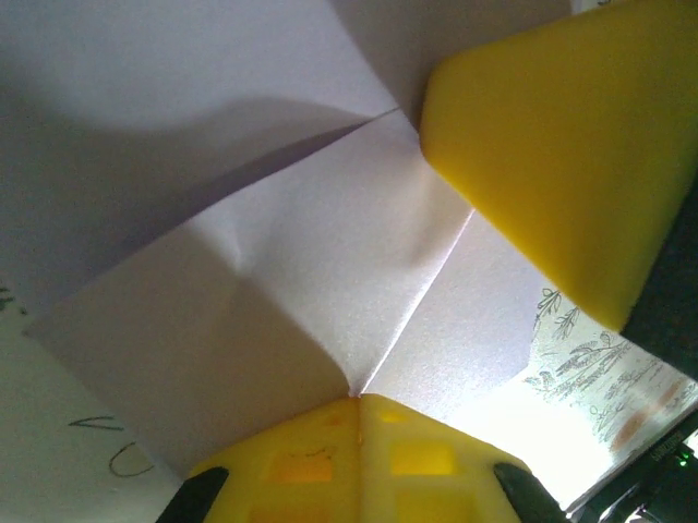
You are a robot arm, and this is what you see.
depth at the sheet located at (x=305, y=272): 7.0 cm.
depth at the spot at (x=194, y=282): 6.1 cm.
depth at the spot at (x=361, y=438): 7.2 cm.
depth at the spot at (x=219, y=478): 6.1 cm.
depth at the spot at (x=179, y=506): 5.5 cm.
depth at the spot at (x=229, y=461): 6.6 cm.
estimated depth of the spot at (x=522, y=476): 6.0 cm.
